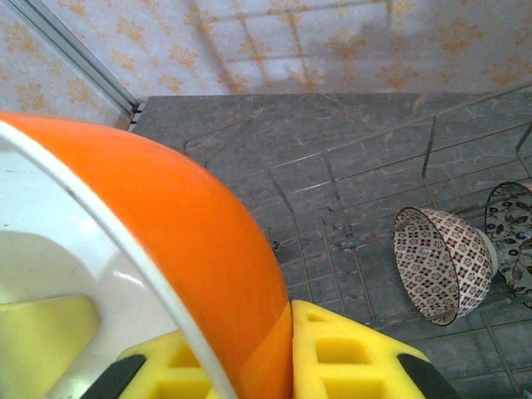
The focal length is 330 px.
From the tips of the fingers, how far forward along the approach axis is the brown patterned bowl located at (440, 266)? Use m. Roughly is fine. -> 0.22 m
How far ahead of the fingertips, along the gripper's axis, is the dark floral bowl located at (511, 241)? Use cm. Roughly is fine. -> 22 cm
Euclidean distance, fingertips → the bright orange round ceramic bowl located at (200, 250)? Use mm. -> 44 mm
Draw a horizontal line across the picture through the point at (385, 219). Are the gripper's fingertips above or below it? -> below
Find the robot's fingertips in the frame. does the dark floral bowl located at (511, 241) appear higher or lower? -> higher
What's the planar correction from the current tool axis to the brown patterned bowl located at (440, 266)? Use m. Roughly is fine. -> 0.19 m to the right, then 0.15 m down
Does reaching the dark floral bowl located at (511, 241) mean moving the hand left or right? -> right
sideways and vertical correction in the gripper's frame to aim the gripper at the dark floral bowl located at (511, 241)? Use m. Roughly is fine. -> 0.26 m to the right, then 0.12 m down
